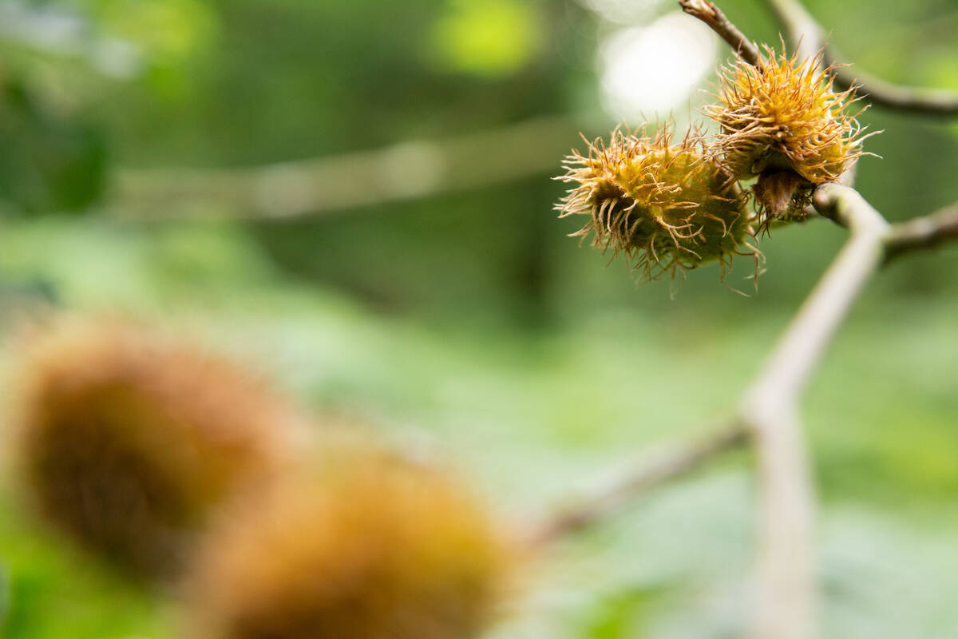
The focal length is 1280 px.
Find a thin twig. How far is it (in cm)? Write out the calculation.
Pixel: (639, 481)
Edges: (530, 541), (746, 427)
Apparent span = √((746 − 530)² + (541 − 427)²) = 244 px
Physical span ≈ 2.8 cm
Depth = focal length × physical span / apparent span = 1280 × 2.8 / 244 = 14.7 cm
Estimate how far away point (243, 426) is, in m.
0.189
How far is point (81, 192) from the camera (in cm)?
19.3
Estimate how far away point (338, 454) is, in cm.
17.9
